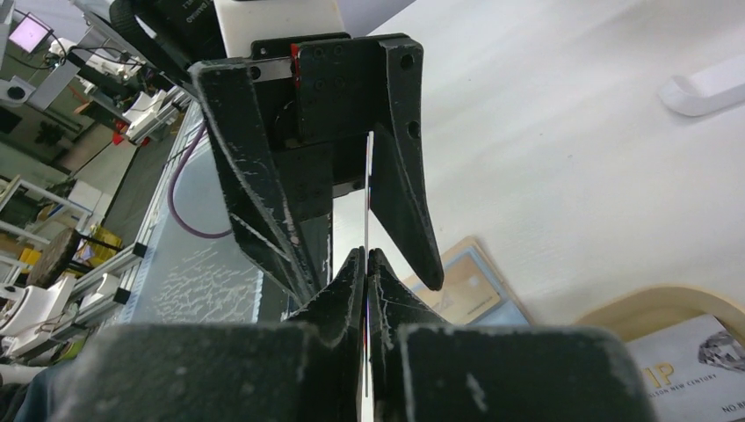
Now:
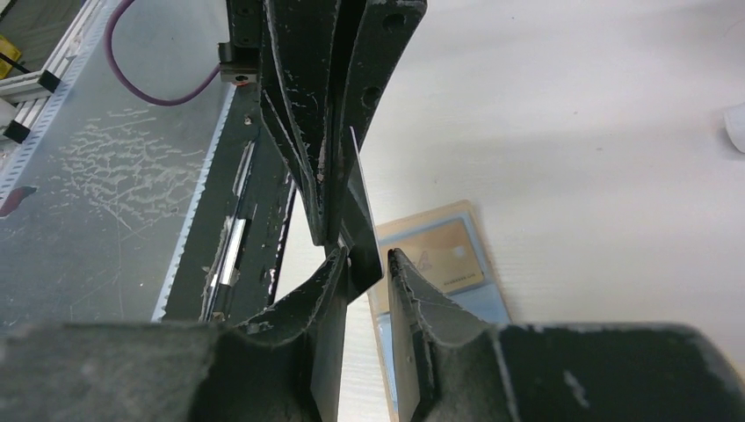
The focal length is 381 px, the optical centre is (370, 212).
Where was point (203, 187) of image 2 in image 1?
[260, 295]
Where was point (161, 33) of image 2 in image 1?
[211, 186]
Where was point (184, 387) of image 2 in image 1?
on the gripper
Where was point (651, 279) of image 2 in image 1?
[650, 251]
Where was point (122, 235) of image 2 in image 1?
hidden
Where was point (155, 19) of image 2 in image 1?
[206, 178]
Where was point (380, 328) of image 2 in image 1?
hidden
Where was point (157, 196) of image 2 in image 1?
[227, 313]
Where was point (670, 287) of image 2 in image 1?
[671, 253]
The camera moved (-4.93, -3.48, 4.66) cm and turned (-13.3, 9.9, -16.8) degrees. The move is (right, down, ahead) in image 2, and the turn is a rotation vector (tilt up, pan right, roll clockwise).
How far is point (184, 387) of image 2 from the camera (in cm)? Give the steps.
In image 1: it moves with the camera, so can't triangulate
Estimated depth: about 3.1 cm
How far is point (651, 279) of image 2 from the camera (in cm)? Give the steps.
In image 1: (650, 251)
Lens distortion: small
Corrected for the turn = (650, 251) rotated by (13.3, -9.9, 16.8) degrees = (548, 225)
Shift in x = 548 - 651 = -103 px
Pixels from centre = 548 - 370 = 178 px
Depth = (focal length * move right - pixels from centre * move ahead) / shift = (381 * (-4.93) - 178 * 4.66) / (-103) = (-1878.33 - 829.48) / (-103) = -2707.81 / (-103) = 26.3 cm
